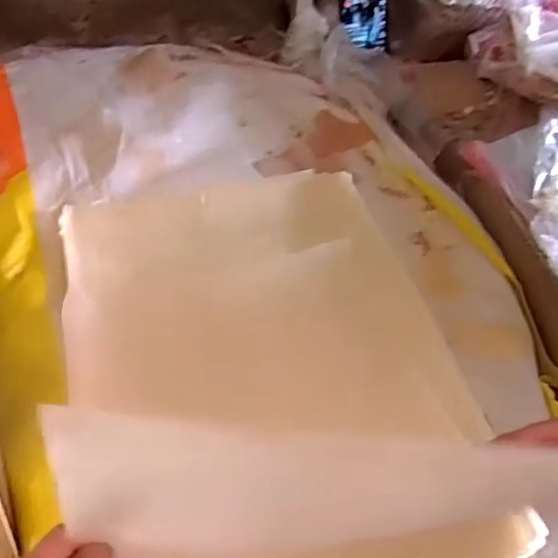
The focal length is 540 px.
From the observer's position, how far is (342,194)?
0.652 m

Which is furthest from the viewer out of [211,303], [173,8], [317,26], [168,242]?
[173,8]

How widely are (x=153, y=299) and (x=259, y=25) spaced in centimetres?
73.2

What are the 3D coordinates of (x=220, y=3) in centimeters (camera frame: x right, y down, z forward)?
(-11.8, -54.3, 109.2)

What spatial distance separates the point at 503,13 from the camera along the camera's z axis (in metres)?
0.774

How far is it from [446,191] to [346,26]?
33.8 centimetres

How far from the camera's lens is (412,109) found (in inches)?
32.25

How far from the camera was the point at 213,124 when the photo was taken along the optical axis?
74.9cm

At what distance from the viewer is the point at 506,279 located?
1.998ft

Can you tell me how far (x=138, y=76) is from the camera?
0.794m

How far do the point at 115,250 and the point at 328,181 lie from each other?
267mm

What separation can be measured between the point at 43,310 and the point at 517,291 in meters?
0.501

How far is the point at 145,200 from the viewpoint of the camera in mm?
647

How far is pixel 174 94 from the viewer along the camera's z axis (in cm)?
77.0

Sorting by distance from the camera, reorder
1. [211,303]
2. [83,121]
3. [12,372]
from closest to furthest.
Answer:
[12,372] → [211,303] → [83,121]

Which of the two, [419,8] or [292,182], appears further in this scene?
[419,8]

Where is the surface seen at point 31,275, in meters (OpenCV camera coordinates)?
(-0.261, -0.004, 0.554)

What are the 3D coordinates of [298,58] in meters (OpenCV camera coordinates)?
(0.029, -0.339, 0.853)

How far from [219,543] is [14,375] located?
0.235 meters

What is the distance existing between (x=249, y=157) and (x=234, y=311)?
0.264 meters

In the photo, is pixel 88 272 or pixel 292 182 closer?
pixel 88 272

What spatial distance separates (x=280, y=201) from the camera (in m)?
0.654

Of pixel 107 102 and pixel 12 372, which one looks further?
pixel 107 102
